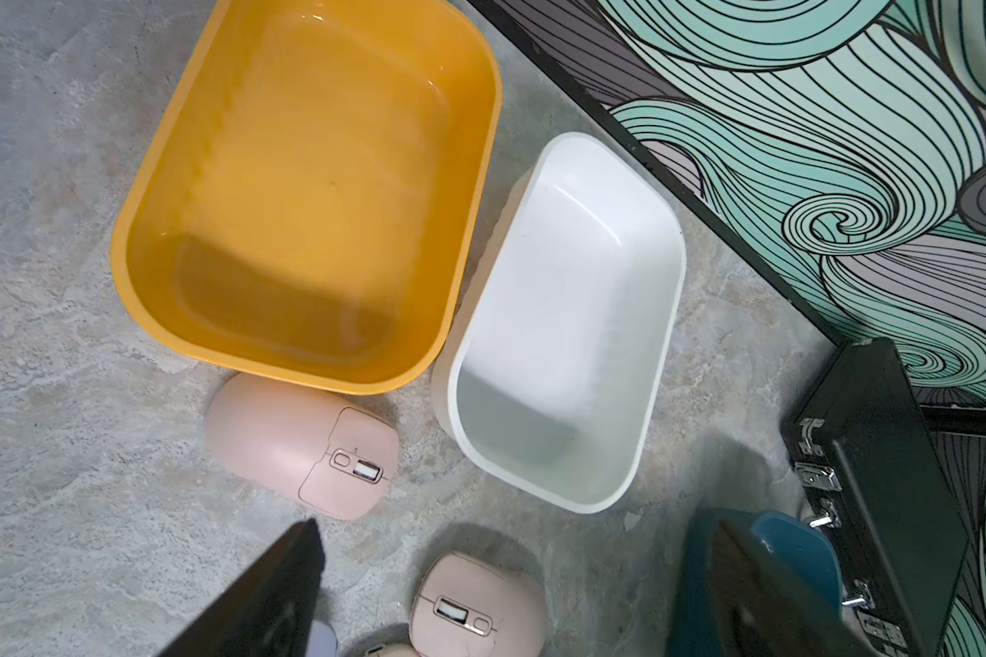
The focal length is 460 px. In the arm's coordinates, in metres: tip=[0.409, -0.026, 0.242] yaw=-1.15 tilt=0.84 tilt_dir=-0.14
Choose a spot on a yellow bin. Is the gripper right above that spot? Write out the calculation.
Yellow bin: at (295, 223)
Going straight down, the gripper lands at: (339, 438)
Error right in the picture: about -0.031 m
Error up in the picture: about 0.124 m
Picture right, in the arm's axes = (cos(yaw), sin(yaw)) = (cos(-1.15), sin(-1.15)) = (0.408, -0.913)
Picture up, in the arm's axes = (-sin(yaw), cos(yaw)) = (0.913, 0.408)
Move = error right * picture right + error up * picture up = -0.031 * (0.408, -0.913) + 0.124 * (0.913, 0.408) = (0.101, 0.079) m
New position = tip + move = (0.409, -0.026) + (0.101, 0.079) = (0.510, 0.053) m
Distance to move = sqrt(0.101^2 + 0.079^2) = 0.128 m
Lined up (within 0.02 m)? 0.128 >= 0.02, so no
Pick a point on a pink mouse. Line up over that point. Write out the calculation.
Pink mouse: at (290, 437)
Going straight down, the gripper lands at: (339, 438)
Error right in the picture: about -0.025 m
Error up in the picture: about 0.001 m
Picture right, in the arm's axes = (cos(yaw), sin(yaw)) = (cos(-1.15), sin(-1.15)) = (0.408, -0.913)
Picture up, in the arm's axes = (-sin(yaw), cos(yaw)) = (0.913, 0.408)
Move = error right * picture right + error up * picture up = -0.025 * (0.408, -0.913) + 0.001 * (0.913, 0.408) = (-0.009, 0.023) m
New position = tip + move = (0.409, -0.026) + (-0.009, 0.023) = (0.400, -0.003) m
Distance to move = sqrt((-0.009)^2 + 0.023^2) = 0.025 m
Lined up before moving (within 0.02 m)? 0.025 >= 0.02, so no
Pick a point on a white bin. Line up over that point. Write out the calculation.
White bin: at (547, 370)
Going straight down, the gripper lands at: (339, 438)
Error right in the picture: about 0.168 m
Error up in the picture: about 0.038 m
Picture right, in the arm's axes = (cos(yaw), sin(yaw)) = (cos(-1.15), sin(-1.15)) = (0.408, -0.913)
Picture up, in the arm's axes = (-sin(yaw), cos(yaw)) = (0.913, 0.408)
Move = error right * picture right + error up * picture up = 0.168 * (0.408, -0.913) + 0.038 * (0.913, 0.408) = (0.103, -0.138) m
New position = tip + move = (0.409, -0.026) + (0.103, -0.138) = (0.512, -0.164) m
Distance to move = sqrt(0.103^2 + (-0.138)^2) = 0.172 m
Lined up before moving (within 0.02 m)? 0.172 >= 0.02, so no
